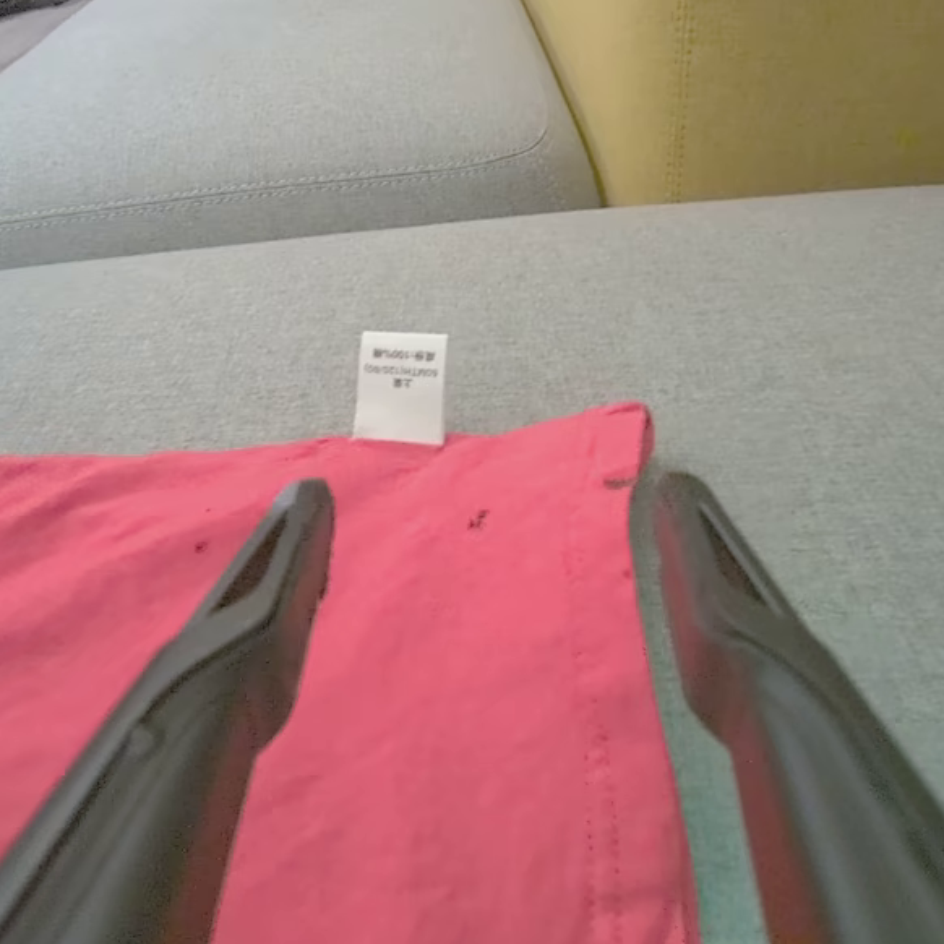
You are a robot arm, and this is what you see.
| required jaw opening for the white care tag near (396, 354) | 25 millimetres. |
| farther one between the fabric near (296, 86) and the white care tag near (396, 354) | The fabric. |
